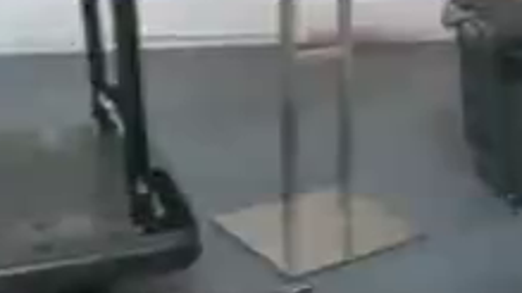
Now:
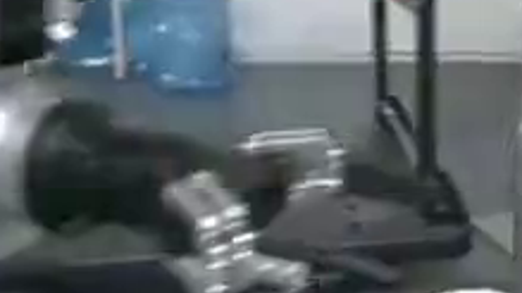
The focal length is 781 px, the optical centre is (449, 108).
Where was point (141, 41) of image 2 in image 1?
out of view
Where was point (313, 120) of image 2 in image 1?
[26, 121]
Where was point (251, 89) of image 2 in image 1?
out of view
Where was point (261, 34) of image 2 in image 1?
out of view
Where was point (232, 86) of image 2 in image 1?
out of view
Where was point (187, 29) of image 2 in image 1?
out of view
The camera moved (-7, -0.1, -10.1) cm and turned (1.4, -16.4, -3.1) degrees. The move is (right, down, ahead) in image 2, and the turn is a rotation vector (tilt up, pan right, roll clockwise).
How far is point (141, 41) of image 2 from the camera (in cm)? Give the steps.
Same point in image 1: out of view, so can't triangulate
Depth ≈ 262.2 cm
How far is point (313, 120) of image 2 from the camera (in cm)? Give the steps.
Same point in image 1: (26, 121)
Lens distortion: small
Without the rotation = (26, 121) rotated by (-1.4, 16.4, 3.1) degrees = (282, 123)
Shift in x = 282 − 313 = -31 px
Pixels from centre = 282 − 449 = -167 px
Depth = (focal length × move right − pixels from centre × move ahead) ÷ shift = (781 × (-7) − (-167) × (-10.1)) ÷ (-31) = (-5467 − 1686.7) ÷ (-31) = -7153.7 ÷ (-31) = 230.8 cm
